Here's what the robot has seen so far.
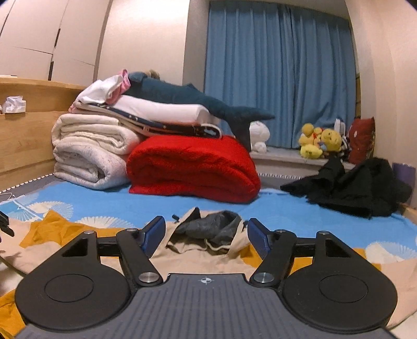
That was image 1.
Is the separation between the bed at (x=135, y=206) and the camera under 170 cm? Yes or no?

Yes.

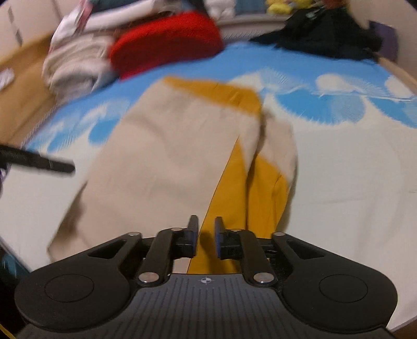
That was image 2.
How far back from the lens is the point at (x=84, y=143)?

52.5 cm.

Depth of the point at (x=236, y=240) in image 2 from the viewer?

It's roughly 9.5 cm from the lens.

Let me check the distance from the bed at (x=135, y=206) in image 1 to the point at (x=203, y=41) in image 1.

roughly 168.2 cm

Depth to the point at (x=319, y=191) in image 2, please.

Somewhere near 25.4 cm.

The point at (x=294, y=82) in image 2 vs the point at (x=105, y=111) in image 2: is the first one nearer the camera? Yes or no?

Yes.

